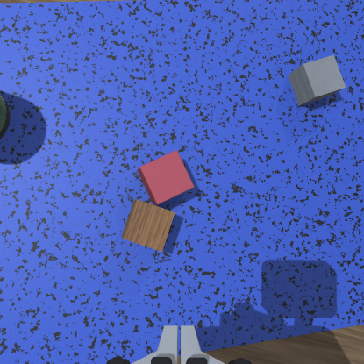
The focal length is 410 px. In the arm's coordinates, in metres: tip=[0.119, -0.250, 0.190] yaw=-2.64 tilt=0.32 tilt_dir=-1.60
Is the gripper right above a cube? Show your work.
Cube: at (165, 178)
Spot straight below the gripper: (137, 260)
Offset right in the picture ≈ 0.021 m
Offset up in the picture ≈ 0.078 m
Picture right, in the arm's axes = (cos(yaw), sin(yaw)) = (cos(-2.64), sin(-2.64)) = (-0.877, -0.481)
Picture up, in the arm's axes = (-sin(yaw), cos(yaw)) = (0.481, -0.877)
Move = offset right × picture right + offset up × picture up = 0.021 × (-0.877, -0.481) + 0.078 × (0.481, -0.877) = (0.019, -0.079) m
Target = tip + move = (0.119, -0.250) + (0.019, -0.079) = (0.138, -0.329) m
Length of the move = √(0.019² + (-0.079)²) = 0.081 m
Lined up (within 0.02 m)? 0.081 ≥ 0.02, so no
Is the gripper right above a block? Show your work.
Block: at (147, 224)
Spot straight below the gripper: (137, 260)
Offset right in the picture ≈ 0.006 m
Offset up in the picture ≈ 0.036 m
Picture right, in the arm's axes = (cos(yaw), sin(yaw)) = (cos(-2.64), sin(-2.64)) = (-0.877, -0.481)
Picture up, in the arm's axes = (-sin(yaw), cos(yaw)) = (0.481, -0.877)
Move = offset right × picture right + offset up × picture up = 0.006 × (-0.877, -0.481) + 0.036 × (0.481, -0.877) = (0.012, -0.034) m
Target = tip + move = (0.119, -0.250) + (0.012, -0.034) = (0.131, -0.284) m
Length of the move = √(0.012² + (-0.034)²) = 0.036 m
Lined up (within 0.02 m)? 0.036 ≥ 0.02, so no
